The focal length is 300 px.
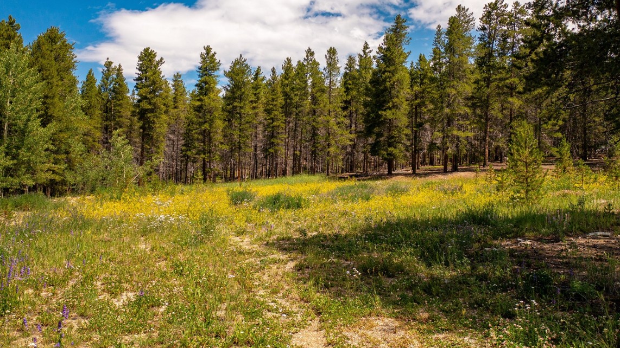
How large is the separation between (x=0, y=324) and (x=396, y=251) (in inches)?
285

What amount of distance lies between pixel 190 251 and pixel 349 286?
408 cm

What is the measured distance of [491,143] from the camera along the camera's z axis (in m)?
36.9

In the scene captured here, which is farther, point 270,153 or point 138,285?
point 270,153

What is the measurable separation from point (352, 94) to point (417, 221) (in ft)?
102

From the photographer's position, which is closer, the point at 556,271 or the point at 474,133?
the point at 556,271

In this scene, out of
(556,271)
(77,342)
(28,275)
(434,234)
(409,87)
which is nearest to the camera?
(77,342)

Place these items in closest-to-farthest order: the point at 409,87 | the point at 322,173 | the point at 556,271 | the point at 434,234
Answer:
the point at 556,271, the point at 434,234, the point at 409,87, the point at 322,173

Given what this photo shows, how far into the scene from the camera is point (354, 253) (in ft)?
25.9

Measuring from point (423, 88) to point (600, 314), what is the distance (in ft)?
93.4

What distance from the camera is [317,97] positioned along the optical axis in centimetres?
3730

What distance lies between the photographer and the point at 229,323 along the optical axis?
4418mm

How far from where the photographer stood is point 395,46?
28.2 metres

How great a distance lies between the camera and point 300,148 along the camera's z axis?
41.7 meters

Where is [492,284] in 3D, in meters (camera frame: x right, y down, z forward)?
(3.25, 1.97, 5.70)

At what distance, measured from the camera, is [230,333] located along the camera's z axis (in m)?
4.23

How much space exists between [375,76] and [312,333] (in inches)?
1165

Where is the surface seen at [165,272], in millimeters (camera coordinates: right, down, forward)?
(-2987, 2026, 5978)

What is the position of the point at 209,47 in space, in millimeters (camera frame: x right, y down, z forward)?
(-11363, -14196, 32154)

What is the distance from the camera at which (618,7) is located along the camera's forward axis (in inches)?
235

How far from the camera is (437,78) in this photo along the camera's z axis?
29348mm

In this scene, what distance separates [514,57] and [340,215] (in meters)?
7.68

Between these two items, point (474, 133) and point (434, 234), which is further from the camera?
point (474, 133)
